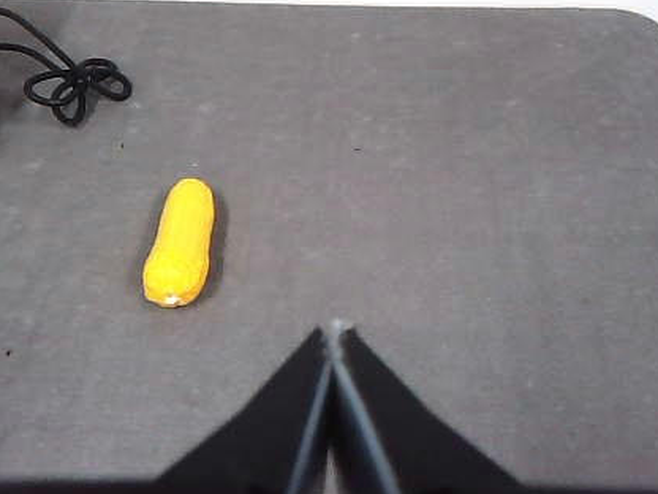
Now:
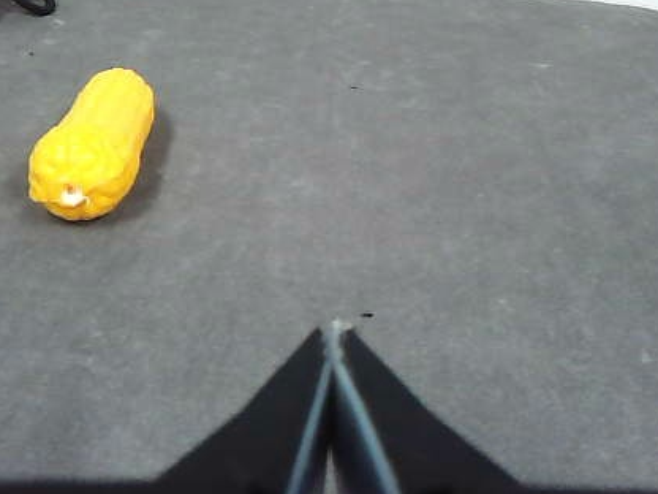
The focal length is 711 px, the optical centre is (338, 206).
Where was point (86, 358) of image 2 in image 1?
[192, 407]
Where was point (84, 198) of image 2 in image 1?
[178, 299]
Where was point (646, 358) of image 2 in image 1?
[531, 385]
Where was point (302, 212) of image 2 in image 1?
[317, 282]
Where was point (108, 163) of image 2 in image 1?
[190, 276]
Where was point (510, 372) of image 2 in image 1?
[441, 401]
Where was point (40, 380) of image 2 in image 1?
[169, 424]
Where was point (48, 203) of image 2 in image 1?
[157, 301]
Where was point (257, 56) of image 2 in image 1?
[284, 123]
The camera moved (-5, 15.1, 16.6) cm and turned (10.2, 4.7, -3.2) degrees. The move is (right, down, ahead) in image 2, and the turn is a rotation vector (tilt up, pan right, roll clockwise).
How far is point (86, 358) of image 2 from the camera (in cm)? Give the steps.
Match in image 1: (192, 407)
Lens distortion: small
With the camera's turn undone = (192, 407) rotated by (-10.2, -4.7, 3.2) degrees = (101, 548)
Shift in y = 548 - 358 = 190 px
Pixels from centre = 548 - 206 = 342 px
Depth = (focal length * move down - pixels from centre * move ahead) / shift = (711 * 15.1 - 342 * 16.6) / 190 = (10736.1 - 5677.2) / 190 = 5058.9 / 190 = 26.6 cm
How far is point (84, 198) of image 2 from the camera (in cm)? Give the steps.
Match in image 1: (178, 299)
Lens distortion: small
With the camera's turn undone = (178, 299) rotated by (-10.2, -4.7, 3.2) degrees = (99, 424)
Shift in y = 424 - 198 = 226 px
Pixels from centre = 424 - 206 = 218 px
Depth = (focal length * move down - pixels from centre * move ahead) / shift = (711 * 15.1 - 218 * 16.6) / 226 = (10736.1 - 3618.8) / 226 = 7117.3 / 226 = 31.5 cm
